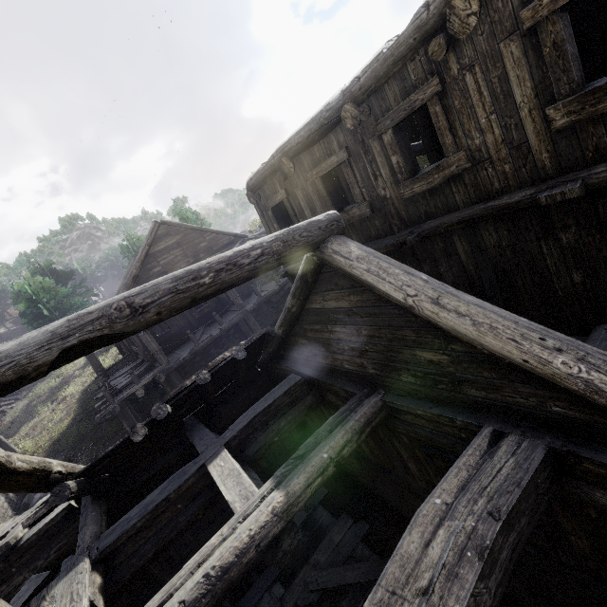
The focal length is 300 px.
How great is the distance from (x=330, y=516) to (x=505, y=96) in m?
10.1

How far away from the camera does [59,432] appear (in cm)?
1875

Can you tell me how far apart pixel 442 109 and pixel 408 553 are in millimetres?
5585

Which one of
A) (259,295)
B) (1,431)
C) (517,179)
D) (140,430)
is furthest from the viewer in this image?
(1,431)

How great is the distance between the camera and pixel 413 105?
4832mm

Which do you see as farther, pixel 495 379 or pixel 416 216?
pixel 416 216

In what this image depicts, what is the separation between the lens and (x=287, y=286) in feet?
57.0

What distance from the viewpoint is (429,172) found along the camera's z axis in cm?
521

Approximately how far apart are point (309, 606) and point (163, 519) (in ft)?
15.6

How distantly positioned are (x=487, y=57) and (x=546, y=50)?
0.67m

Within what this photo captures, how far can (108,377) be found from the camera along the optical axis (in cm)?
1795

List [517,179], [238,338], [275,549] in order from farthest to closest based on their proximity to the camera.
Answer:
[238,338]
[517,179]
[275,549]

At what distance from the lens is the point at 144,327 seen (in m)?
3.29

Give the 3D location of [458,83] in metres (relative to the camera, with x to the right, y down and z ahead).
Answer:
(2.22, -3.14, 4.34)

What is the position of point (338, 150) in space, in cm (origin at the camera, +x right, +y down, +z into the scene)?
(73, -323, 640)

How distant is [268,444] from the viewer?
233 inches

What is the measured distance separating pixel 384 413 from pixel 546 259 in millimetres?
3452

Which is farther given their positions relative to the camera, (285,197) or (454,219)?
(285,197)

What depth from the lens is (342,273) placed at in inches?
164

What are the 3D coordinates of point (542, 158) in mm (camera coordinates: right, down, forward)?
(3255, -1966, 4125)

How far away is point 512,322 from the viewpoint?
283cm

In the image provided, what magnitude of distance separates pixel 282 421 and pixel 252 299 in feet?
36.5

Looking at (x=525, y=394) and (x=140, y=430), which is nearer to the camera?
(x=525, y=394)
